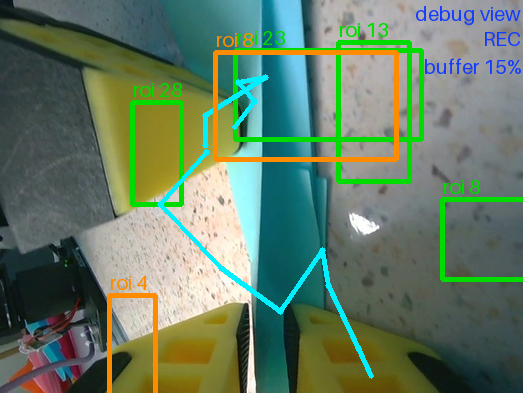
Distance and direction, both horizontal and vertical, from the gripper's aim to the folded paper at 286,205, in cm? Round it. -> 1 cm right, 3 cm up
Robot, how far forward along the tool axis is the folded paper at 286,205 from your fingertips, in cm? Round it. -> about 1 cm
